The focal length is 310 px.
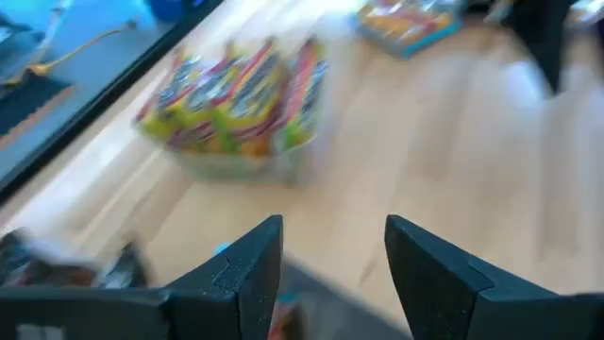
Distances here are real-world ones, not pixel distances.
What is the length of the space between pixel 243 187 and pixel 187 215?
73 mm

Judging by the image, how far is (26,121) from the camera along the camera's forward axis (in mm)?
1617

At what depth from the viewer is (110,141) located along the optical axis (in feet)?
1.47

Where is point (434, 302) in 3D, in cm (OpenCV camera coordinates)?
(3.1, 3.1, 7.3)

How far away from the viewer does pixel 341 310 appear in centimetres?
27.8

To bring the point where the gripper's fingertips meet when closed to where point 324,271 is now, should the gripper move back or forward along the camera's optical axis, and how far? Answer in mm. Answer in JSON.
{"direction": "forward", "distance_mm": 191}

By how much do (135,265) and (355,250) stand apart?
0.641 ft

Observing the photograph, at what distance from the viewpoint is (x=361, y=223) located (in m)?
0.32

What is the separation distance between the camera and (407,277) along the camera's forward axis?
3.44 inches

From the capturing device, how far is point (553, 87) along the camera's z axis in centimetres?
24.5

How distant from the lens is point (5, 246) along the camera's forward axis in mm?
347

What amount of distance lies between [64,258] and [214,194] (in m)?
0.18

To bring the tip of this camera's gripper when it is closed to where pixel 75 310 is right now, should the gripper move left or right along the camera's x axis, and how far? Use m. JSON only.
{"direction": "left", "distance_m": 0.037}

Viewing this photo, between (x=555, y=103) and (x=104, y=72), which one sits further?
(x=104, y=72)

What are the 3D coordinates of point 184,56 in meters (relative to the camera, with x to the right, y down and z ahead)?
(-0.143, -0.139, 0.362)

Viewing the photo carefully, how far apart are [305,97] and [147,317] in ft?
0.90

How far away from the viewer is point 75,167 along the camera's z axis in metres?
0.43

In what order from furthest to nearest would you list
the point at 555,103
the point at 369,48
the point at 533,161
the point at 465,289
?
the point at 369,48 > the point at 555,103 > the point at 533,161 > the point at 465,289

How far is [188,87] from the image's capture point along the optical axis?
323 mm

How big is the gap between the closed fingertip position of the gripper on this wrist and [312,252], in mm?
213

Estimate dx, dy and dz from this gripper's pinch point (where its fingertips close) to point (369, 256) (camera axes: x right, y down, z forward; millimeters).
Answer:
(54, 64, 193)

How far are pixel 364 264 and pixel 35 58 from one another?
302.2 centimetres

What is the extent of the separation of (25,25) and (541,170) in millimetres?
3244

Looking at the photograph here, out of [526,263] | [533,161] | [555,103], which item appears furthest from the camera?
[555,103]

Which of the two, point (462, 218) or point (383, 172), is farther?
point (383, 172)

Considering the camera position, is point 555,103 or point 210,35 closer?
point 555,103

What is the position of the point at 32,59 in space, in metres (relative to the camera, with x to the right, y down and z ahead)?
(-2.039, -0.854, 2.268)
